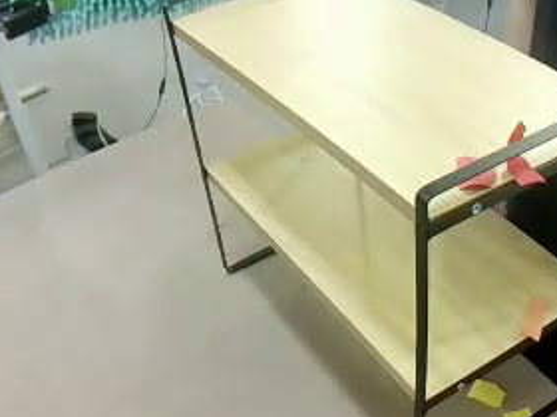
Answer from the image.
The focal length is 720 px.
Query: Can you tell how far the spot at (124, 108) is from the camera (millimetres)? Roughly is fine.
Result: approximately 3054 millimeters
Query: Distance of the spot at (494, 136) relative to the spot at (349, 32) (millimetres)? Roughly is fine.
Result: approximately 203 millimeters
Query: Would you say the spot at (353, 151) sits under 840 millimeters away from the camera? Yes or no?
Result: yes
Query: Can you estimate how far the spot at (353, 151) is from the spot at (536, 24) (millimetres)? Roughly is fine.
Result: approximately 411 millimeters
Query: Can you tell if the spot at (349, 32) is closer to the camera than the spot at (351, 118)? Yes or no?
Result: no
